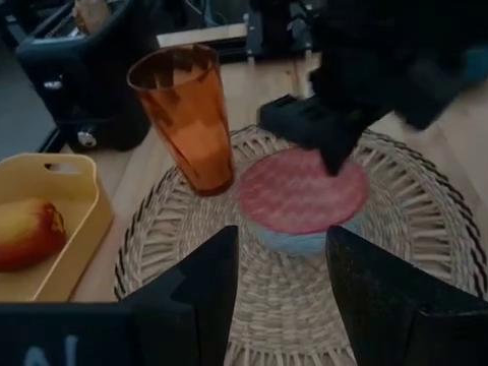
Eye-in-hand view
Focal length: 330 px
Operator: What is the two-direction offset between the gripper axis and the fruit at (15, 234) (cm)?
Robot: left by 26.4cm, down by 10.7cm
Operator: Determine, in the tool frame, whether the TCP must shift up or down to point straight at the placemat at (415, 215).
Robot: down
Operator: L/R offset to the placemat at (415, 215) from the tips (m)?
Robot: right by 0.157m
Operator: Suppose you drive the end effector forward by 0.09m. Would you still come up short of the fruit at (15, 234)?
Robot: yes
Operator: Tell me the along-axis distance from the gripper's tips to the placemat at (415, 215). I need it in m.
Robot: 0.224m
